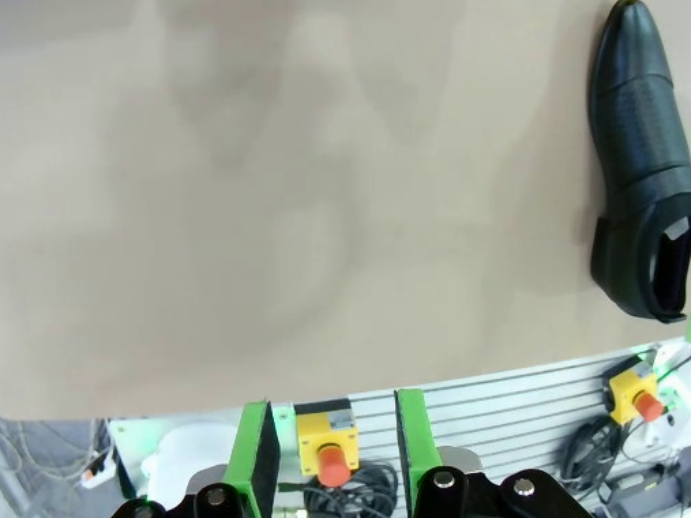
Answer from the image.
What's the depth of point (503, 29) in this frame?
340 mm
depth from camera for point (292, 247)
381 mm
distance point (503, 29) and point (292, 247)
237 mm
